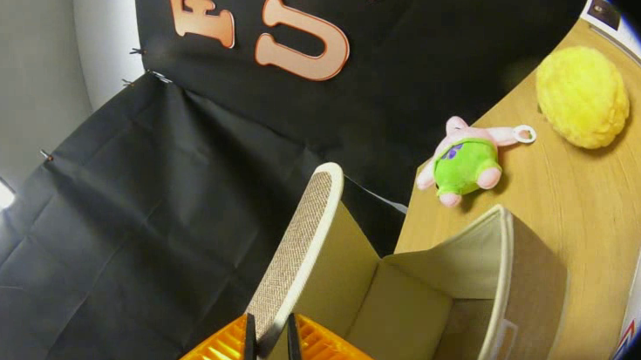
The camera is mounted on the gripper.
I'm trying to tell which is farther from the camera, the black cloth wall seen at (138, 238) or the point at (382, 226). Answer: the point at (382, 226)
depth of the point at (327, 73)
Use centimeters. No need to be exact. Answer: 89 centimeters
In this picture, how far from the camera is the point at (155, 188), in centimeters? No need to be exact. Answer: 92 centimeters
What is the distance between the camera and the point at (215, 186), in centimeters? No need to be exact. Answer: 98 centimeters
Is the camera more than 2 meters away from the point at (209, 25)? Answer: no
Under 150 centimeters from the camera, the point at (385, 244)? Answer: yes
